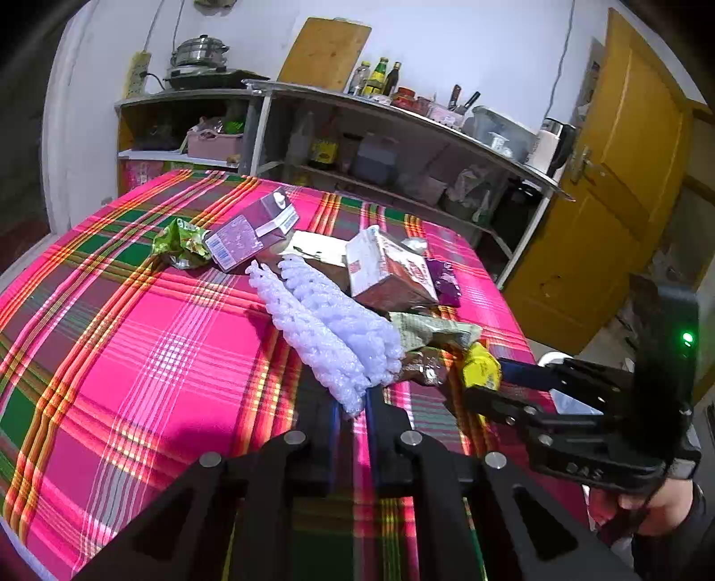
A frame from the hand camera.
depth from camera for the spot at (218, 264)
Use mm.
230 mm

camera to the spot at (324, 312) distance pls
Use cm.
13.9 cm

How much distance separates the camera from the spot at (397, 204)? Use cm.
113.4 cm

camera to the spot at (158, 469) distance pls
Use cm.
9.6 cm

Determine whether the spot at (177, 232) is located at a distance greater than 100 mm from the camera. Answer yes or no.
yes

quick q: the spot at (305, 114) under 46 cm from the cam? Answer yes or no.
no

